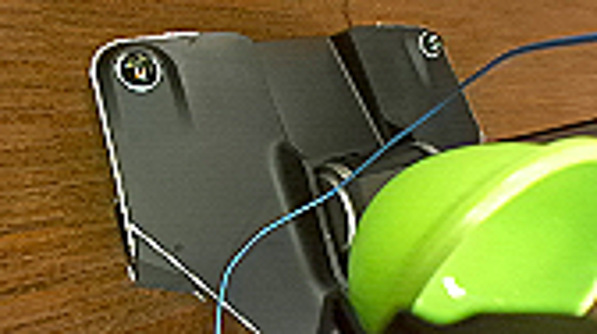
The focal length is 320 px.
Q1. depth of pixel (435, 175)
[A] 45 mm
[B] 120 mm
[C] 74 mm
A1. B

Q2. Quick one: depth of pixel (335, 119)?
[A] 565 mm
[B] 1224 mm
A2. A

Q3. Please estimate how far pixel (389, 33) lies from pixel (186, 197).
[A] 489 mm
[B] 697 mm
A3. A

